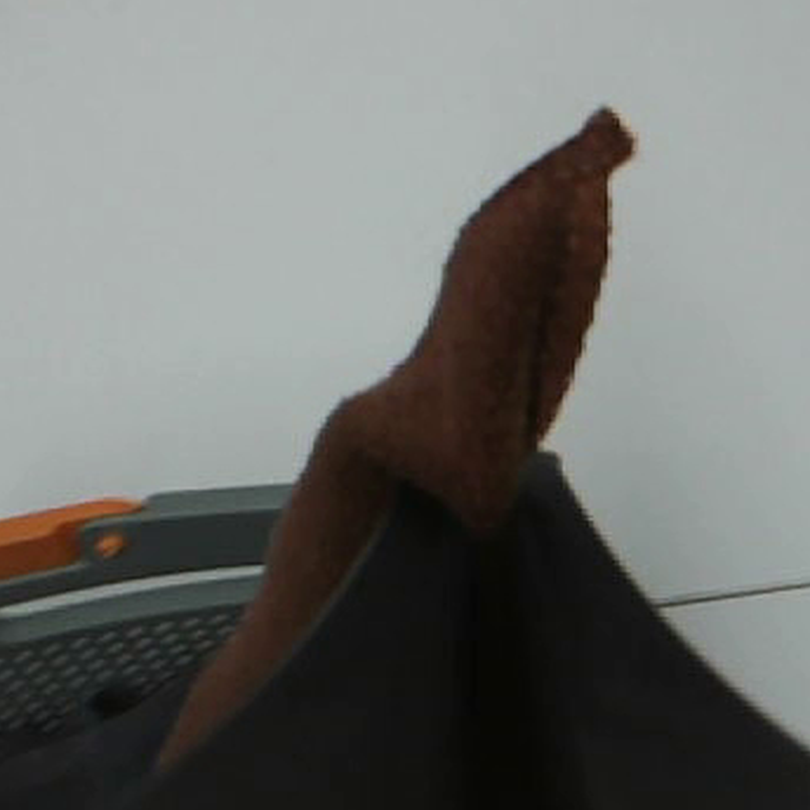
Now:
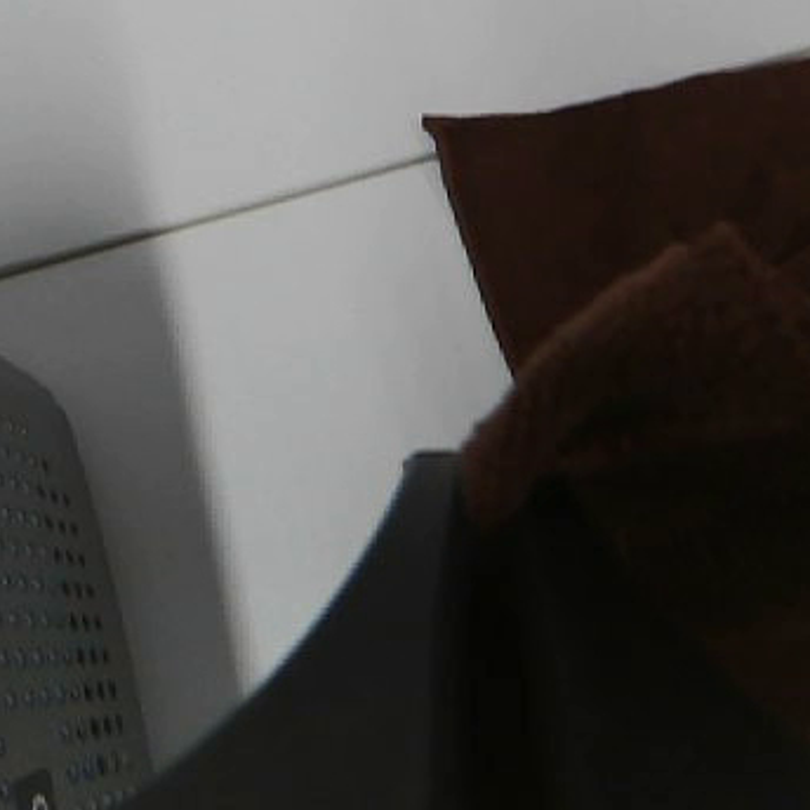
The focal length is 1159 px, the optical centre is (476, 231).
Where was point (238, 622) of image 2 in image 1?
out of view
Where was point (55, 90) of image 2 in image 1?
hidden
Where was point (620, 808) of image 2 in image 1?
on the gripper
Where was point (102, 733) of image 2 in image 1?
out of view
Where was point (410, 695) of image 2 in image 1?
on the gripper
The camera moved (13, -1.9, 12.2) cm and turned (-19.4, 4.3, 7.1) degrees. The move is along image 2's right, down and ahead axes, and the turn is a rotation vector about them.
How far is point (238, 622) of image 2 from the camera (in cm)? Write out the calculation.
Match in image 1: out of view, so can't triangulate
Estimated depth ≈ 40.4 cm
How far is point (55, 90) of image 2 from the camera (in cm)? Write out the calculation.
Match in image 1: hidden, so can't triangulate
Estimated depth ≈ 48.1 cm
